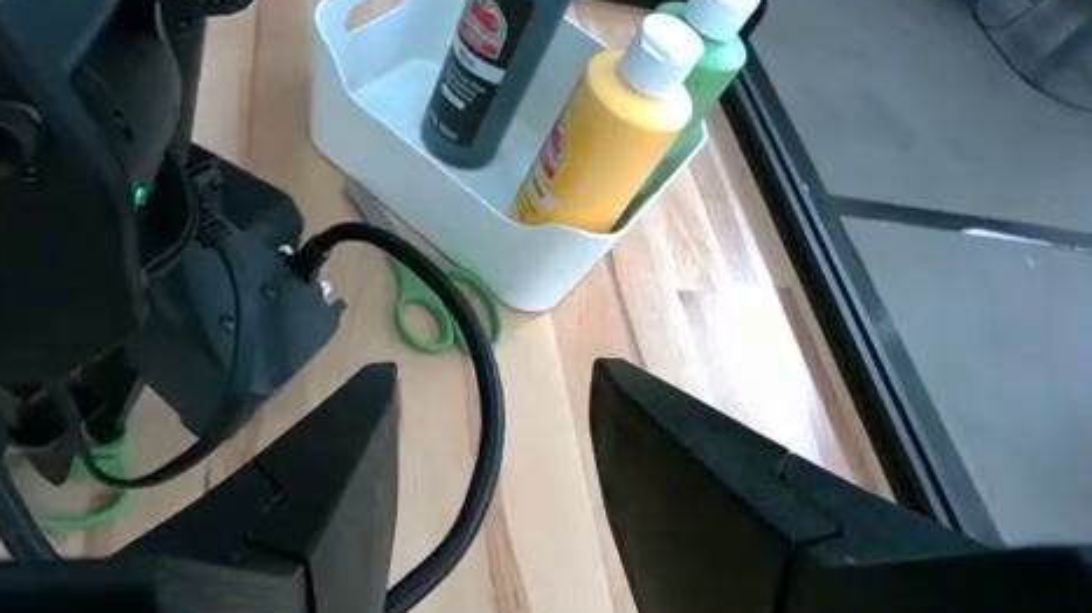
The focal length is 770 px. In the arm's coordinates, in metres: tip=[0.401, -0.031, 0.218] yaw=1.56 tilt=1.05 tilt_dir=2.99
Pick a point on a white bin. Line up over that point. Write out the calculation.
White bin: pixel (396, 80)
Going straight down, the gripper lands: below the picture
Offset right in the picture: about 0.011 m
Offset up in the picture: about 0.347 m
Picture right, in the arm's axes = (cos(yaw), sin(yaw)) = (cos(1.56), sin(1.56)) = (0.011, 1.000)
Picture up, in the arm's axes = (-sin(yaw), cos(yaw)) = (-1.000, 0.011)
Move = offset right * picture right + offset up * picture up = 0.011 * (0.011, 1.000) + 0.347 * (-1.000, 0.011) = (-0.347, 0.015) m
New position = tip + move = (0.401, -0.031) + (-0.347, 0.015) = (0.054, -0.016) m
Distance to move = sqrt((-0.347)^2 + 0.015^2) = 0.347 m
Lined up before moving (within 0.02 m)? 0.347 >= 0.02, so no
